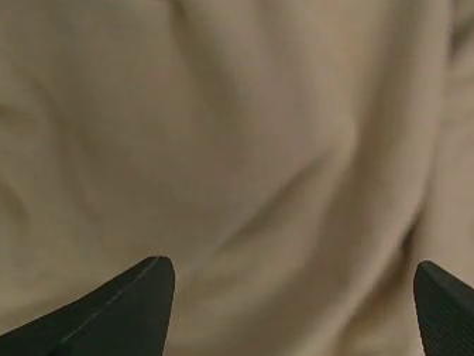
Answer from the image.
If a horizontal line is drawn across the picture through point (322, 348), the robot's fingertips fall above it.
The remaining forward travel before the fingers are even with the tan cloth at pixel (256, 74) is 0.056 m.
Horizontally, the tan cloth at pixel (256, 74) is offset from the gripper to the left.
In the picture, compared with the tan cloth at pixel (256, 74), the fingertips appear lower.
